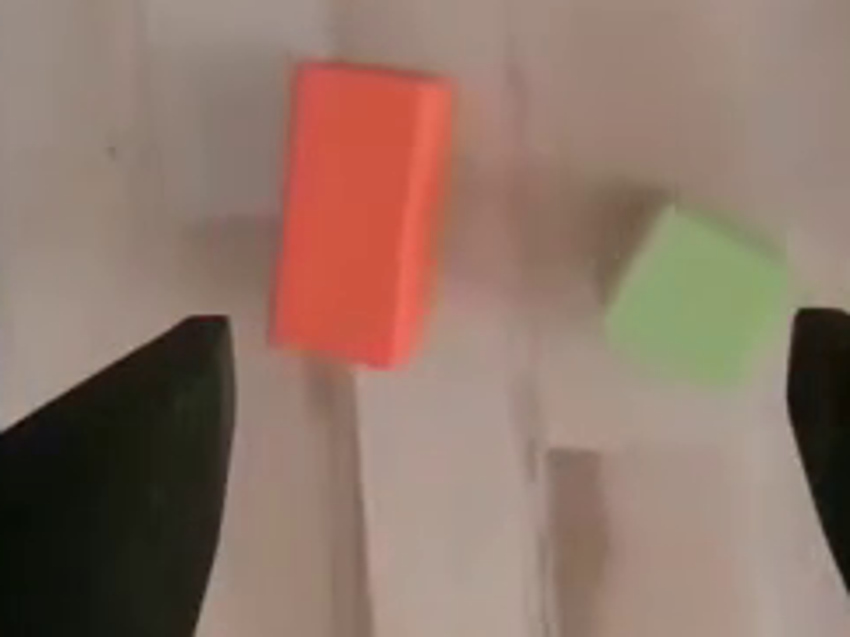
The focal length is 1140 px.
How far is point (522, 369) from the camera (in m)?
0.262
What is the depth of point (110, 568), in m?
0.075
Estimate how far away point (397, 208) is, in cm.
23.6
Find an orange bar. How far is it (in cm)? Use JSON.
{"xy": [369, 138], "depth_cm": 23.6}
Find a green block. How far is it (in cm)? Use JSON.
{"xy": [701, 295], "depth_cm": 22.3}
